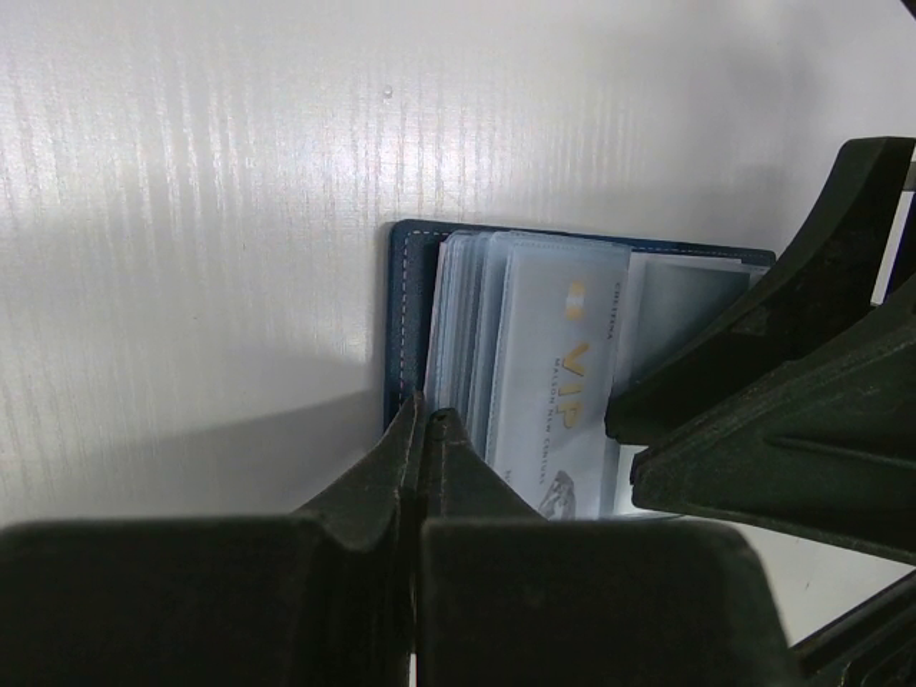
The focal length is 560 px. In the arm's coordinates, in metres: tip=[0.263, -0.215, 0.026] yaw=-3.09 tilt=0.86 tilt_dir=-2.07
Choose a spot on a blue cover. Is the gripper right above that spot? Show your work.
Blue cover: at (415, 239)
Where the gripper would land: (416, 409)
Gap right in the image: about -0.002 m
Gap up in the image: about 0.047 m
Image right, in the arm's axes = (cos(yaw), sin(yaw)) = (cos(-3.09), sin(-3.09)) = (-0.999, -0.052)
Image up, in the arm's axes = (-sin(yaw), cos(yaw)) = (0.052, -0.999)
Move = gap right * image right + gap up * image up = -0.002 * (-0.999, -0.052) + 0.047 * (0.052, -0.999) = (0.004, -0.047) m
Target = tip + move = (0.263, -0.215) + (0.004, -0.047) = (0.267, -0.262) m
Length of the move = sqrt(0.004^2 + (-0.047)^2) = 0.047 m
Lined up (within 0.02 m)? 0.047 >= 0.02, so no
